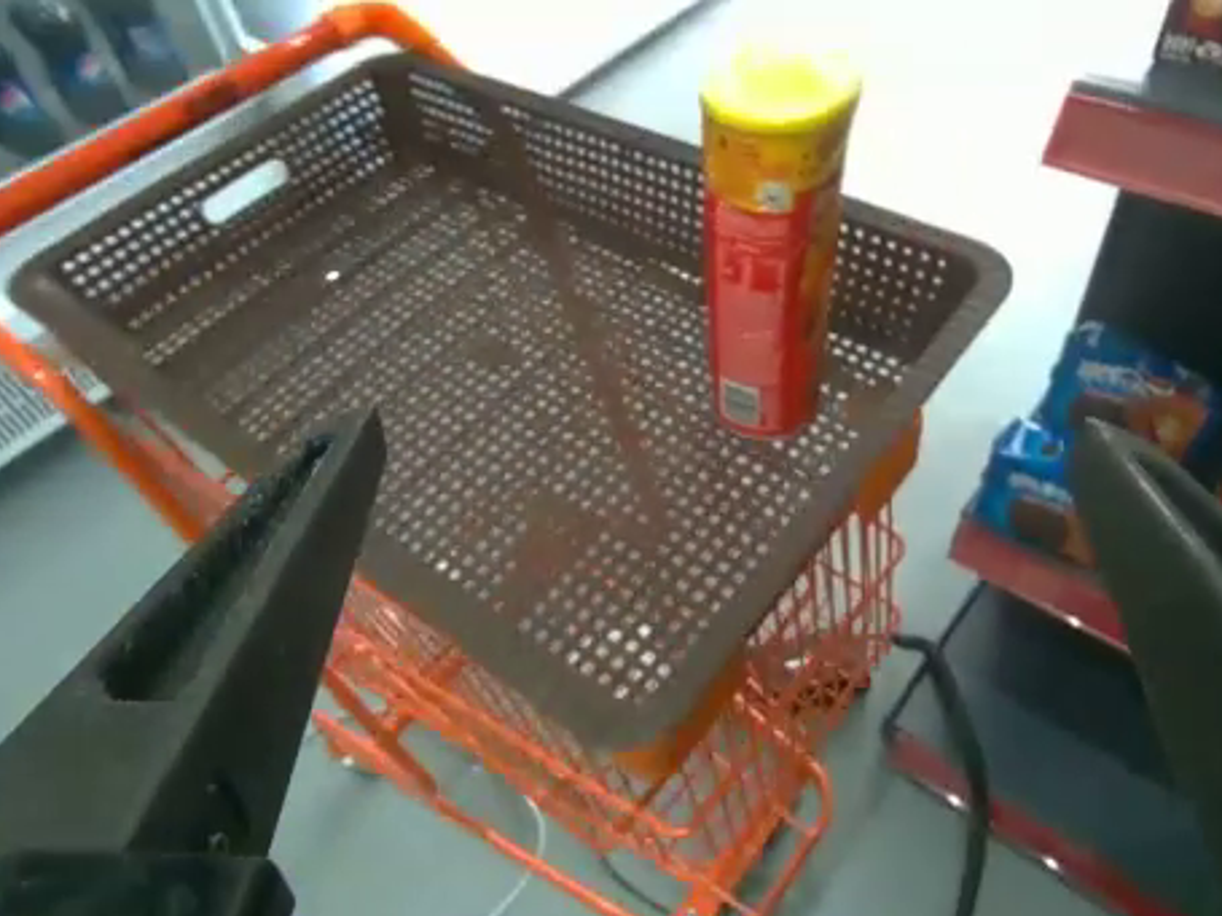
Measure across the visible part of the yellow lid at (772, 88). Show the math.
True size ≈ 6.5 cm
Edge pixels: (706, 79), (852, 101)
Apparent size = √((852 − 706)² + (101 − 79)²) = 148 px
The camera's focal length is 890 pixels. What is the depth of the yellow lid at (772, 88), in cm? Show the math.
Distance from the camera = focal length × true size ÷ apparent size = 890 × 6.5 ÷ 148 = 39.1 cm
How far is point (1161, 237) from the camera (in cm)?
75.3
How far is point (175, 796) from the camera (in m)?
0.073
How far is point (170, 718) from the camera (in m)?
0.076
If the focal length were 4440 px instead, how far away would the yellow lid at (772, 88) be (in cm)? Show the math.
Distance from the camera = focal length × true size ÷ apparent size = 4440 × 6.5 ÷ 148 = 195.0 cm
